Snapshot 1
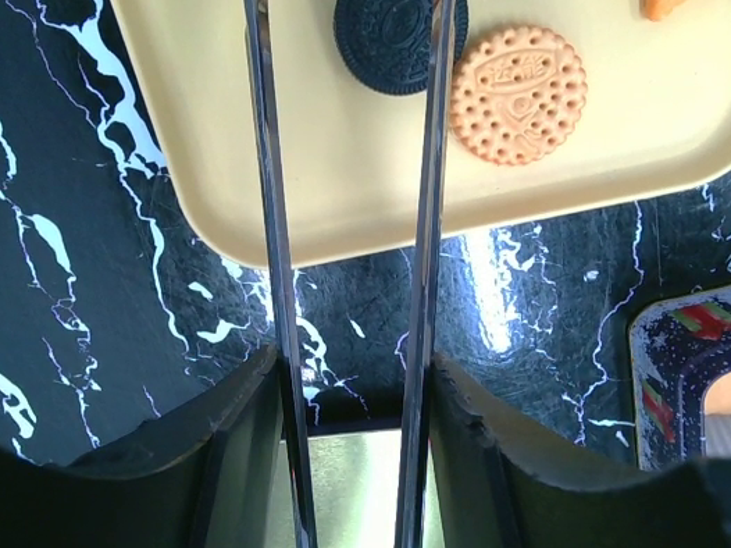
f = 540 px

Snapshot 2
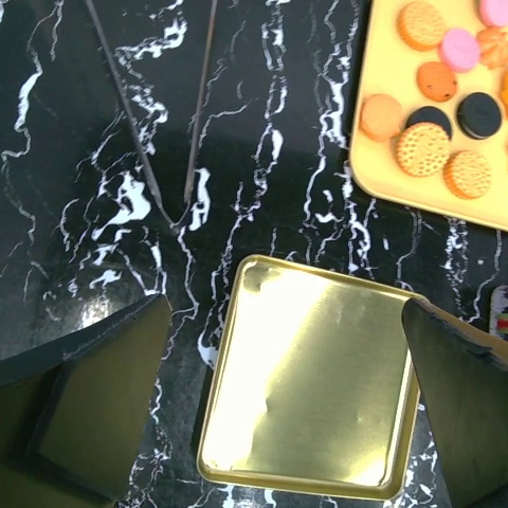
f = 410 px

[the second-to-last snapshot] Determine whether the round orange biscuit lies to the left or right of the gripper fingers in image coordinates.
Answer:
Right
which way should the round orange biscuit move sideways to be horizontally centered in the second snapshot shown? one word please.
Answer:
Left
